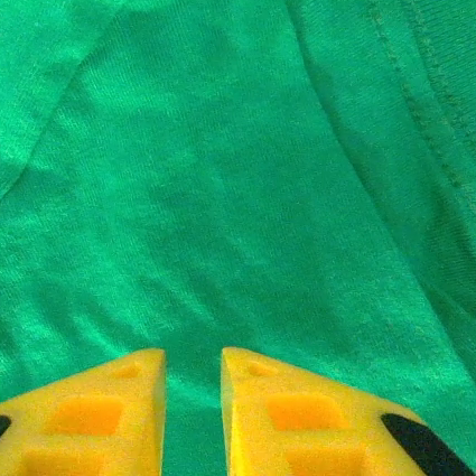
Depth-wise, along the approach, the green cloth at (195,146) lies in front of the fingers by 1.6 inches.
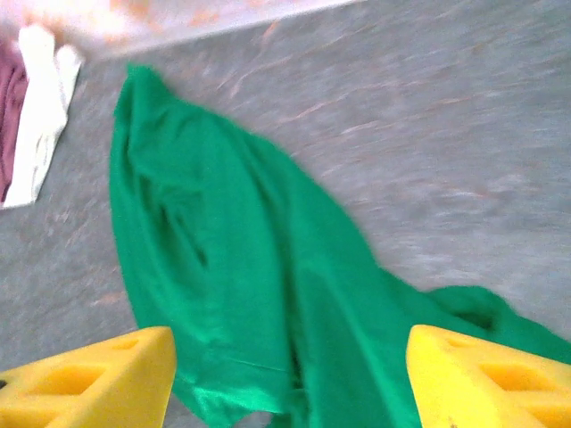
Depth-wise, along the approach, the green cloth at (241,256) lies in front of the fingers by 6.8 inches.
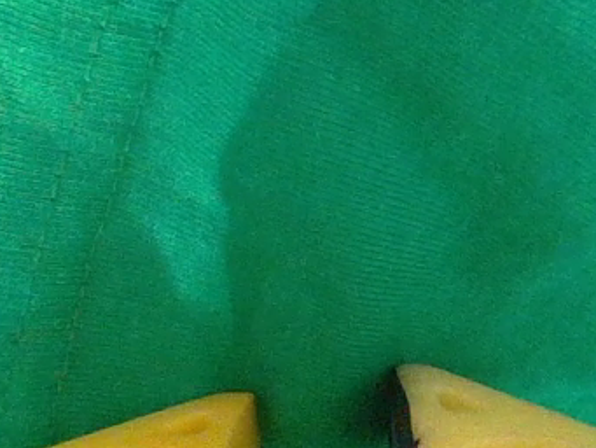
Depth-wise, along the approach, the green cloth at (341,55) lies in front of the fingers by 0.3 inches.
